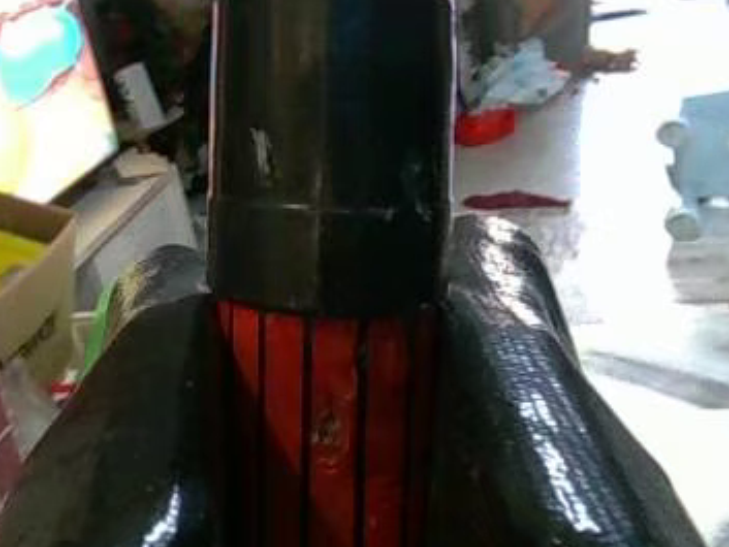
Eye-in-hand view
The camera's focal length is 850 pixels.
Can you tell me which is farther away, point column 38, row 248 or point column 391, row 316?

Point column 38, row 248.

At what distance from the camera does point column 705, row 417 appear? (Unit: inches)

54.3 inches.

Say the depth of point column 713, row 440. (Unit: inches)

52.5 inches.

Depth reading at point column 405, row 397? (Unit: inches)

2.9 inches.

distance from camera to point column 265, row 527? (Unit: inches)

3.0 inches.

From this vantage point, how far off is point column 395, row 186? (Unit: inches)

2.7 inches.

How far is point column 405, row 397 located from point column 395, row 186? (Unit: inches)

0.7 inches.

